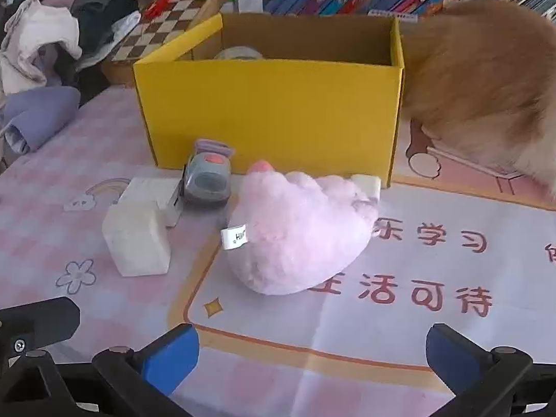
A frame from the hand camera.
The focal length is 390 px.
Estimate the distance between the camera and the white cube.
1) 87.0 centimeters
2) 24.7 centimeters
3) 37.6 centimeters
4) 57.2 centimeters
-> 2
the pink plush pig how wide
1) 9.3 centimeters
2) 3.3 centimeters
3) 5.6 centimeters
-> 1
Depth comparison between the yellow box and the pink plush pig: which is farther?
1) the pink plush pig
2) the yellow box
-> 2
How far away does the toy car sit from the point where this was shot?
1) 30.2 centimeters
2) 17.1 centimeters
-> 1
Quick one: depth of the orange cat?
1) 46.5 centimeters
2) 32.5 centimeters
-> 2
